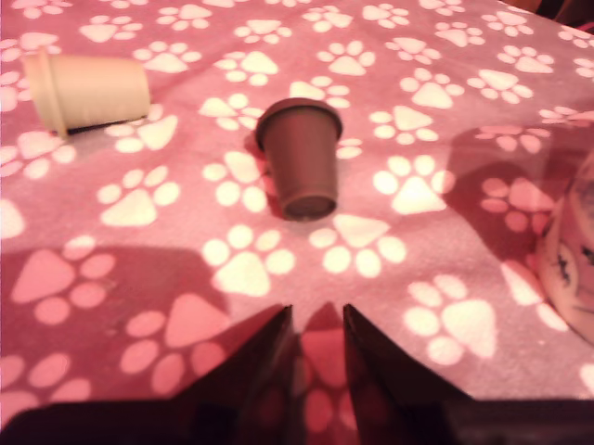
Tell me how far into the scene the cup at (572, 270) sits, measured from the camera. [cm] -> 13.7
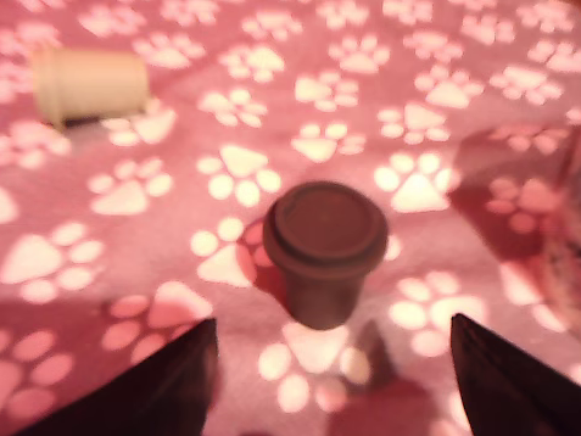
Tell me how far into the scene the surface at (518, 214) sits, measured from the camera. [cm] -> 21.1
